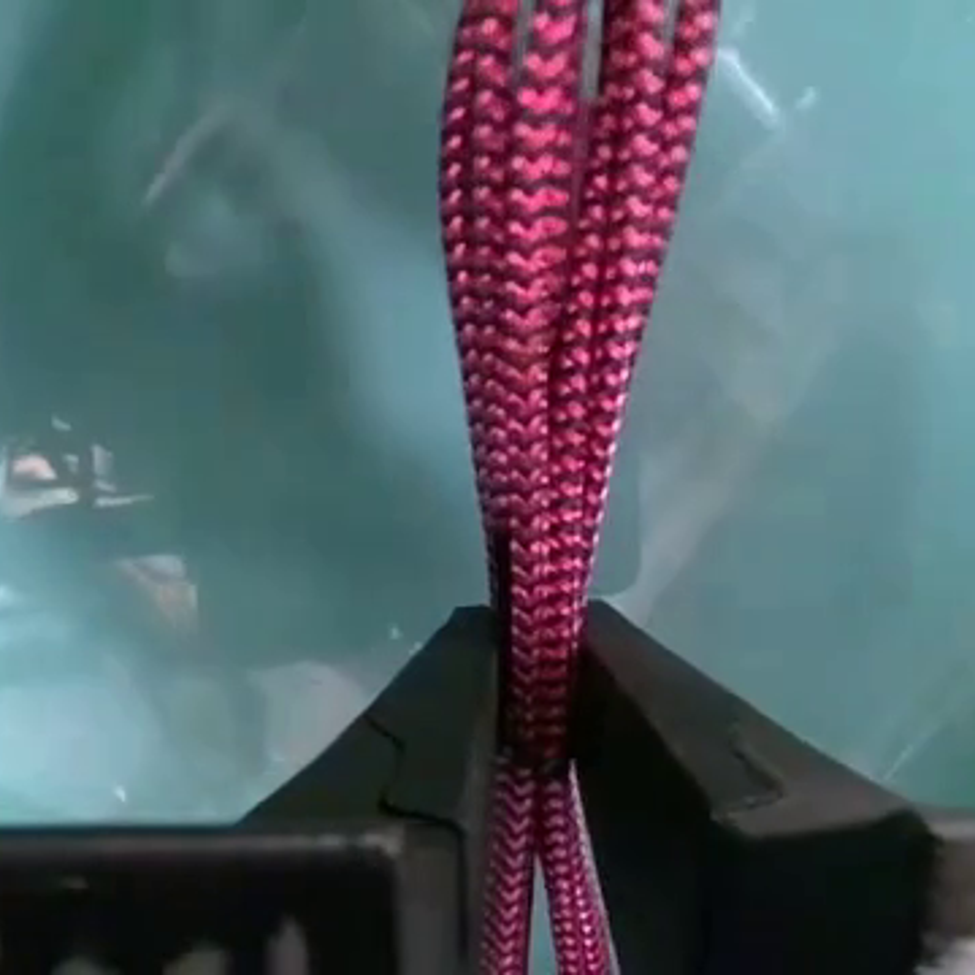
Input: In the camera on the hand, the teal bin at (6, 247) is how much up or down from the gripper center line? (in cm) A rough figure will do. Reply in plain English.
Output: Moving 5 cm up aligns it.
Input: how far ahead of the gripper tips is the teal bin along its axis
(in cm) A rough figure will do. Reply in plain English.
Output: 1 cm more.
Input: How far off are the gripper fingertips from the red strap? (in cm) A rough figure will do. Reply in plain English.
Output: The gap is 6 cm.
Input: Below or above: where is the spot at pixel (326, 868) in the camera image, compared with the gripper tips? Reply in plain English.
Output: The spot at pixel (326, 868) appears below the gripper tips in the camera image.
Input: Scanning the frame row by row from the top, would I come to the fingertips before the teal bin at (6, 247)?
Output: No.
